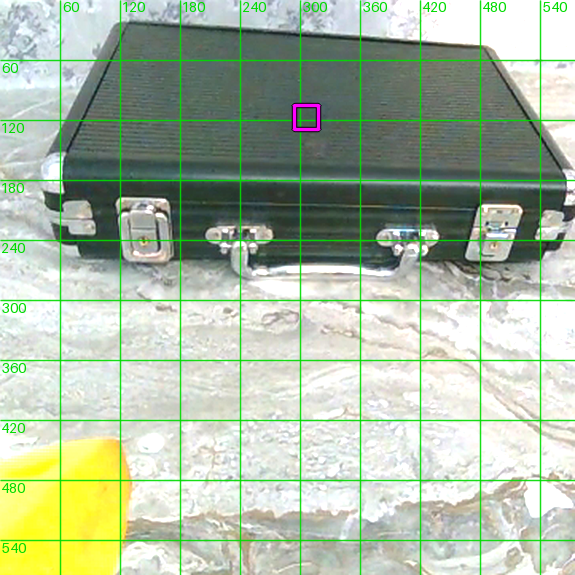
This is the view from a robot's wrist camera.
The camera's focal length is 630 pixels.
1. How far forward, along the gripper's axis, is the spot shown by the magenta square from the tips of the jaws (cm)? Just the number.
30.4
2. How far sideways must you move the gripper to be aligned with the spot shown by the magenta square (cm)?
4.7 to the left
